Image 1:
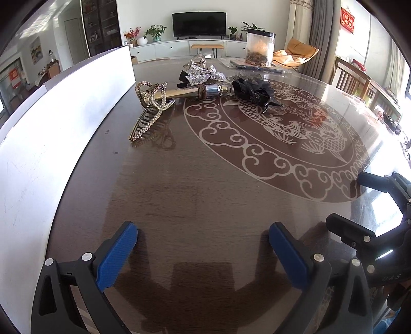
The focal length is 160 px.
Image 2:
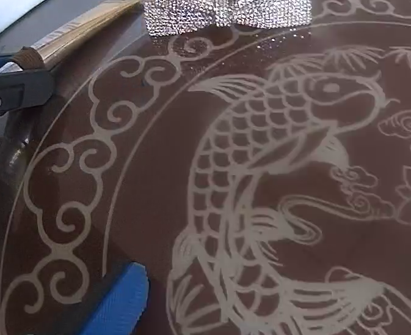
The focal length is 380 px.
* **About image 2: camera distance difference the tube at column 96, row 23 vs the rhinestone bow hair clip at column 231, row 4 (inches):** 1.2
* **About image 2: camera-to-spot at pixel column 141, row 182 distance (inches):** 5.9
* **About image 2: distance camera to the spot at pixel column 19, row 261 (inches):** 5.6
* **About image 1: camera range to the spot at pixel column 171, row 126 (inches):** 7.5
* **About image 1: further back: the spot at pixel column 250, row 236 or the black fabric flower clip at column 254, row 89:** black fabric flower clip at column 254, row 89
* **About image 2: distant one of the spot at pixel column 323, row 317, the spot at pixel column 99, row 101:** spot at pixel column 99, row 101
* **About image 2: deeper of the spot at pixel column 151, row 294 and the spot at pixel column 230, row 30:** spot at pixel column 230, row 30
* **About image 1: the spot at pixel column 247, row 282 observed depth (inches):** 3.7
